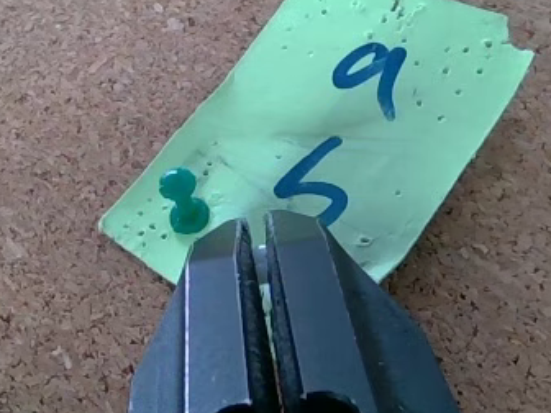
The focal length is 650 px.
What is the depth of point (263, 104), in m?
0.139
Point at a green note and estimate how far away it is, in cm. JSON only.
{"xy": [358, 108], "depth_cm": 13.5}
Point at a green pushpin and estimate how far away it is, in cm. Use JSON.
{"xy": [182, 202], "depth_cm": 12.5}
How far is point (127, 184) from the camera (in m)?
0.136
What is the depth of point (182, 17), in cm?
15.3
